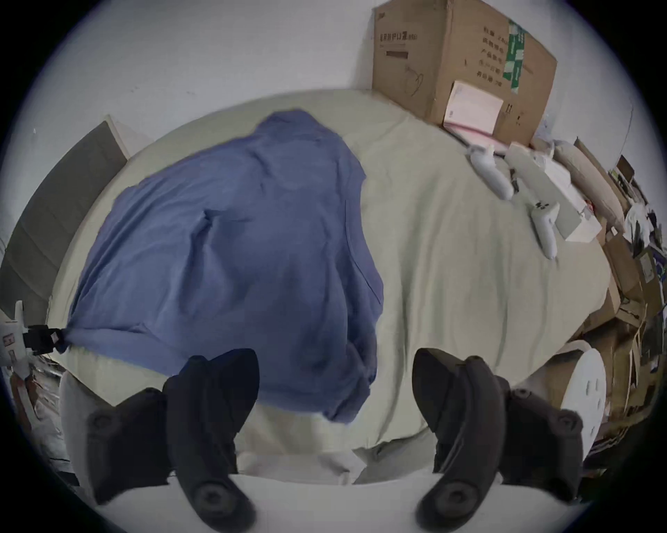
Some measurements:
Operator: Checking: how far is pixel <369, 407> from my camera right now? Tell me briefly.
Robot: Estimated at 4.9 inches.
Operator: Please report the distance between the lens and pixel <502, 260>. Tell me briefly.
Robot: Close to 7.3 inches.
Operator: Which of these two is further from the camera: pixel <331, 208>, pixel <374, 319>? Tell me briefly.
Robot: pixel <331, 208>
Operator: what is distance of pixel <410, 280> to the camera
Answer in a sentence.
Robot: It's about 7.0 inches away.
Operator: From where the camera stands, is pixel <319, 136> or pixel <432, 188> closer? Tell me briefly.
Robot: Looks like pixel <432, 188>.
